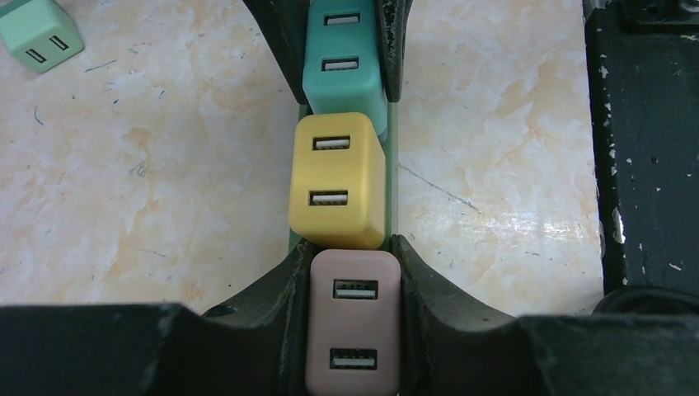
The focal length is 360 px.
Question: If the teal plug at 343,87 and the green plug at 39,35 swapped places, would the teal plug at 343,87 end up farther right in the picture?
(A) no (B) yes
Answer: (A) no

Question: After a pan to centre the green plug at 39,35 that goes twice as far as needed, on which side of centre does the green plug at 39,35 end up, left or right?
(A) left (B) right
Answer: (B) right

